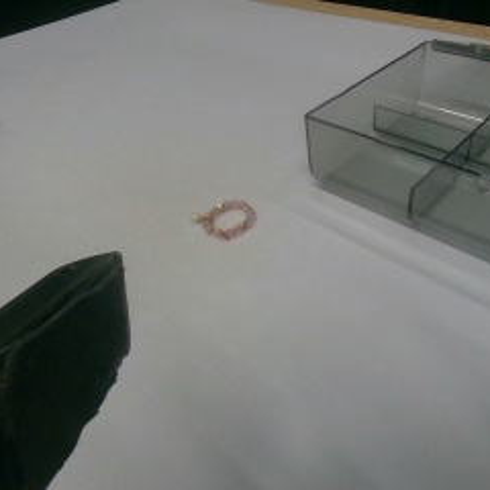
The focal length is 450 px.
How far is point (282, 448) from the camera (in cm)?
14.6
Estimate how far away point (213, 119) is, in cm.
31.9
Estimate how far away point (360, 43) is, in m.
0.41
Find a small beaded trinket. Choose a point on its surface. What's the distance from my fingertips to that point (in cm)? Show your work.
Where the fingertips would meet: at (332, 270), depth ≈ 11.2 cm
Small beaded trinket: at (233, 205), depth ≈ 24.4 cm
Forward = object depth - fingertip depth = 24.4 - 11.2 = 13.2 cm
Right of the fingertips ≈ -4.4 cm
Down from the fingertips ≈ -2.8 cm
Straight-line distance = √(forward² + right² + down²) = √(13.2² + (-4.4)² + (-2.8)²) = 14.2 cm
